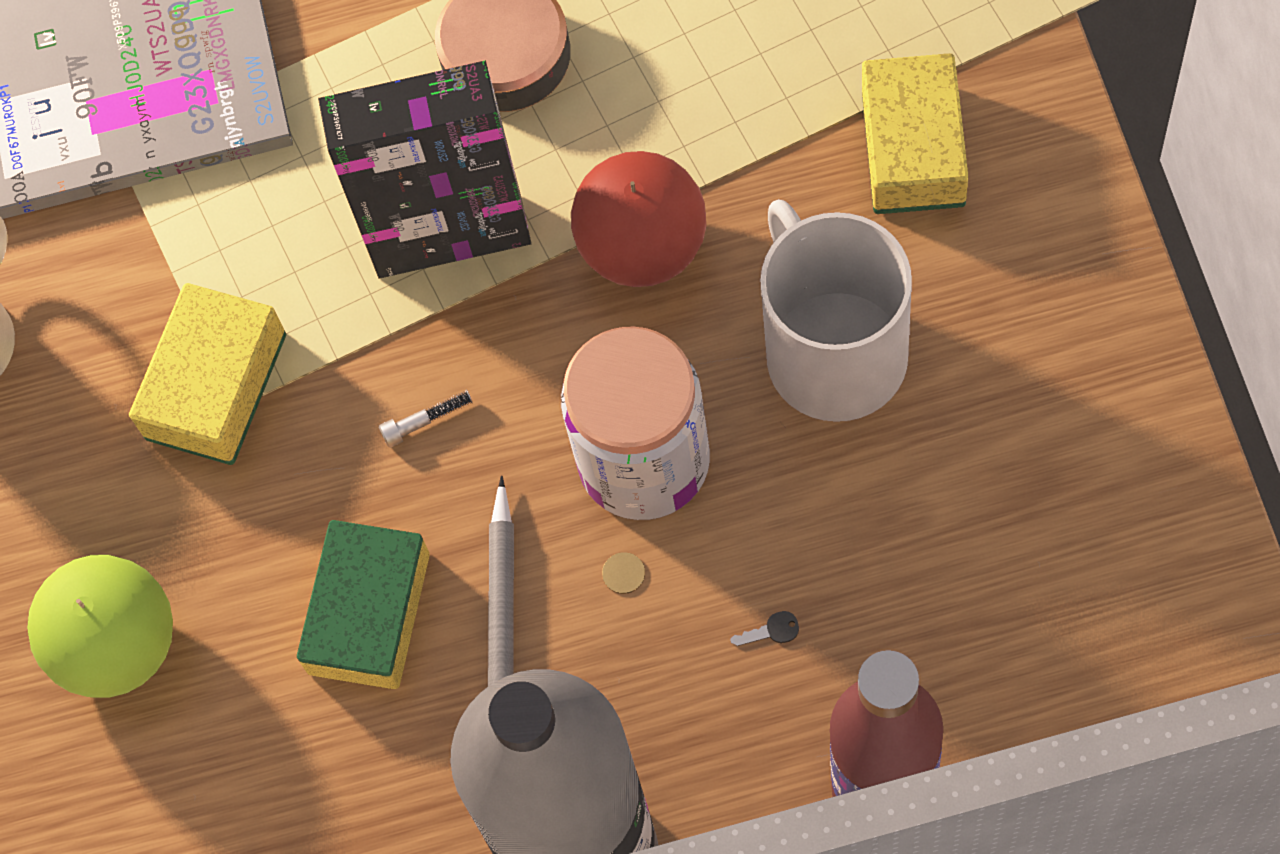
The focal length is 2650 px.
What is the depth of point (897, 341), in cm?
154.9
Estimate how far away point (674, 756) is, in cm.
154.9
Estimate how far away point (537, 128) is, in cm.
170.5
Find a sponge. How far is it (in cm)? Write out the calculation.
Pixel: (208, 373)
Edge pixels: (177, 449), (238, 297)
Size in pixels = sqrt((238 - 177)**2 + (449 - 297)**2) = 164 px
Physical size ~ 10.0 cm
Depth = focal length * physical size / size in pixels = 2650 * 10.0 / 164 = 161.6 cm
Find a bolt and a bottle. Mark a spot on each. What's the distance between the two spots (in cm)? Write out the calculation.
Bolt: pixel (420, 419), depth ~ 162.6 cm
Bottle: pixel (883, 726), depth ~ 134.4 cm
Gap across the image ~ 30.1 cm
Depth gap = 162.6 - 134.4 = 28.2 cm
Distance = sqrt(gap across the image**2 + depth gap**2) = sqrt(30.1**2 + 28.2**2) = 41.2 cm
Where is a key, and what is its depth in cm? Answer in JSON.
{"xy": [771, 630], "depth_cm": 156.9}
